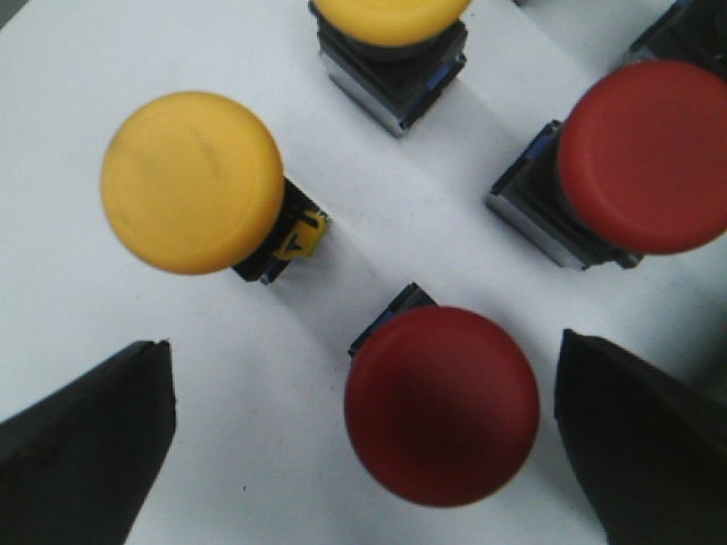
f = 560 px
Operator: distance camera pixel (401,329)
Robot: 4.4 inches
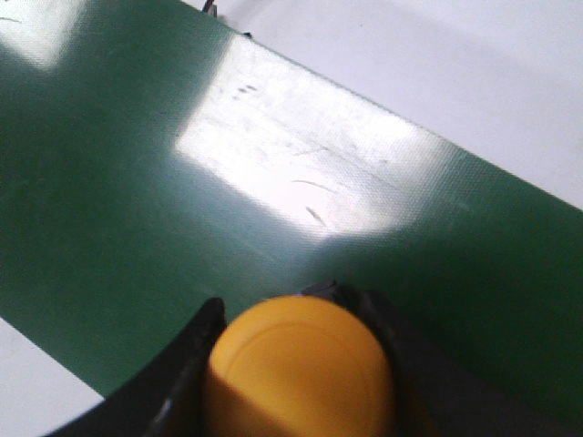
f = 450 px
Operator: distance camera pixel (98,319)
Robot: 6.9 inches
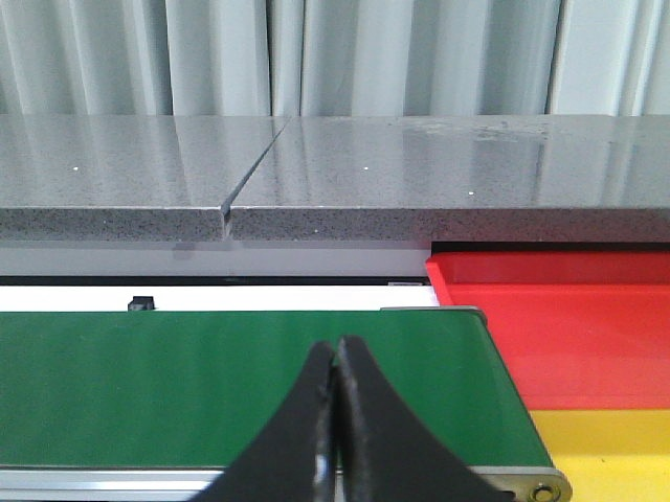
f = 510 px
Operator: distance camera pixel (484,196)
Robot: 22.3 inches
